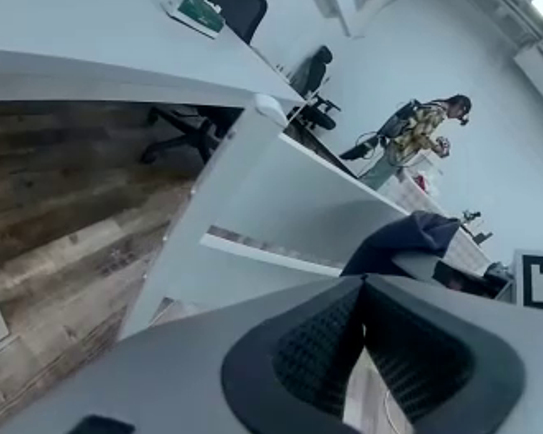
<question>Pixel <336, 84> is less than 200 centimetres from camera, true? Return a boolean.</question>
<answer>false</answer>
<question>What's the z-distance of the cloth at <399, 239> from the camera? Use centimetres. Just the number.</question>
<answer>22.6</answer>
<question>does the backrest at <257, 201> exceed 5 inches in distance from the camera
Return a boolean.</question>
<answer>true</answer>
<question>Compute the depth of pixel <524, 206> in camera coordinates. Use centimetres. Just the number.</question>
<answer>226.4</answer>
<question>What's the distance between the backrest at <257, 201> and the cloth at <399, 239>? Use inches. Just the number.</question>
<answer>5.5</answer>
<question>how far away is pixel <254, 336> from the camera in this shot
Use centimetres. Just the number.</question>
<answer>8.6</answer>
